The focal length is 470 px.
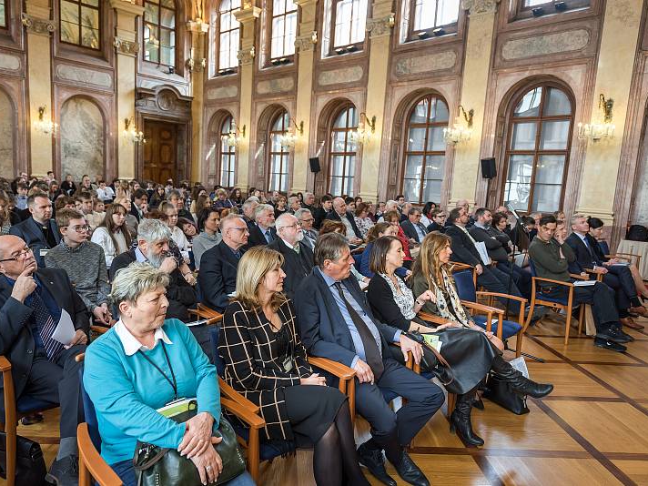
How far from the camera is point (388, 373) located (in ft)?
8.96

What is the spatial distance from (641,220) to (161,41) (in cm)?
1408

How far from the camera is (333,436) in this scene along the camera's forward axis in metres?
2.08

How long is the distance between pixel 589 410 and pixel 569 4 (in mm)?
8206

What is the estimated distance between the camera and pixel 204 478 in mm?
1656

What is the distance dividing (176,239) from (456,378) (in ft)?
11.1

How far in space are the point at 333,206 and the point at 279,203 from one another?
5.39ft

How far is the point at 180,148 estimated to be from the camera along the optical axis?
16.4 meters

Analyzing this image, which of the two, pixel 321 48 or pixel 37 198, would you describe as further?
pixel 321 48

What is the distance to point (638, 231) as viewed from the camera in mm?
8181

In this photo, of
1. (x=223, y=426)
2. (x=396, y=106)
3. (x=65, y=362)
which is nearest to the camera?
(x=223, y=426)

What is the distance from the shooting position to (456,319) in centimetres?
357

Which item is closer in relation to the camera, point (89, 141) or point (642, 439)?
point (642, 439)

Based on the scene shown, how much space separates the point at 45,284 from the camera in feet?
8.35

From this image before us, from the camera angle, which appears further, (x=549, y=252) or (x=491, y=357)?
(x=549, y=252)

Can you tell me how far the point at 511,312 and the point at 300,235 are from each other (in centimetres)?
286

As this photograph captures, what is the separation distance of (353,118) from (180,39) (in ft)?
23.2

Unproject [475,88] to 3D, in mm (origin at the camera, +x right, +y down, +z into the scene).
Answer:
(3164, -3227, 9917)

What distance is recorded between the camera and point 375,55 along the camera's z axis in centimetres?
1144

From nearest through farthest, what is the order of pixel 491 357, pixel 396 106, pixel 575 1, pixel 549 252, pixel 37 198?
pixel 491 357 → pixel 37 198 → pixel 549 252 → pixel 575 1 → pixel 396 106

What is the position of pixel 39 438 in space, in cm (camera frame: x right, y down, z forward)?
(-166, 114, 268)

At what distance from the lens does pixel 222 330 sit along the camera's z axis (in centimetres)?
229

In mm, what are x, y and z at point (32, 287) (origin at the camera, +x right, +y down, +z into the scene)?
(-1427, 216, 2249)
